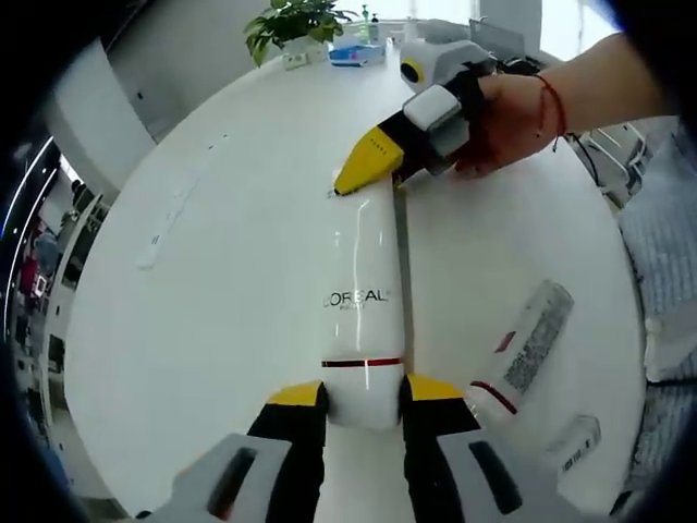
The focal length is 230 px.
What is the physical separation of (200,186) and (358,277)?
0.910 feet

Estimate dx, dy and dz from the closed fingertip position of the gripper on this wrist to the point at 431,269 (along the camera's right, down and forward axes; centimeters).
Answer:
(5.0, -5.5, 2.3)

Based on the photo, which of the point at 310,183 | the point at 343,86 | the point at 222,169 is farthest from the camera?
the point at 343,86

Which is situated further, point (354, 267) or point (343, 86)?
point (343, 86)

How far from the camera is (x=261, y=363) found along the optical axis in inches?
5.29

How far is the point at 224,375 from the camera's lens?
13.3cm

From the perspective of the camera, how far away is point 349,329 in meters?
0.111

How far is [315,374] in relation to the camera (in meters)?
0.128

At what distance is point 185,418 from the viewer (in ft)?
0.387

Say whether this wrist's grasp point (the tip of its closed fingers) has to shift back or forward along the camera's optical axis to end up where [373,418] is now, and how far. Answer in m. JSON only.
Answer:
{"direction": "back", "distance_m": 0.029}

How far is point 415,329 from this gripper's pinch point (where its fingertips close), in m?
0.041

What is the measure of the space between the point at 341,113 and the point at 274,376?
323 millimetres

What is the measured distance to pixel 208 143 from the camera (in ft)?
1.043

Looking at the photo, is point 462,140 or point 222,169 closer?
point 462,140

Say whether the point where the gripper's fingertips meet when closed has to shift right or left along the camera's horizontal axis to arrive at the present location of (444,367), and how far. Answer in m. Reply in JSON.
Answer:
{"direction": "right", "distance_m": 0.052}

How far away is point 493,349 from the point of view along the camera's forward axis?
0.118 meters

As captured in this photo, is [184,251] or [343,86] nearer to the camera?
[184,251]

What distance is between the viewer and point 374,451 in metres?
0.103

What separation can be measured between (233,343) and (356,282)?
102 millimetres

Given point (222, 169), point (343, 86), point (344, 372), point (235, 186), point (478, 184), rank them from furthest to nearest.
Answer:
1. point (343, 86)
2. point (222, 169)
3. point (235, 186)
4. point (478, 184)
5. point (344, 372)

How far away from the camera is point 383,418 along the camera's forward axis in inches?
3.72

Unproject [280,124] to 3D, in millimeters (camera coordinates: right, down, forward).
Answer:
(-120, -230, 281)

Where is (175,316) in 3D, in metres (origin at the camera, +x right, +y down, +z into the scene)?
(-0.169, 0.037, 0.160)

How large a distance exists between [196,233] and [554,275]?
1.106 ft

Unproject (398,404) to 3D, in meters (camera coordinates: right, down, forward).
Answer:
(0.019, 0.062, 0.098)

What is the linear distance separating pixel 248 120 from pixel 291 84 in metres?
0.202

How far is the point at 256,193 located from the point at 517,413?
285 millimetres
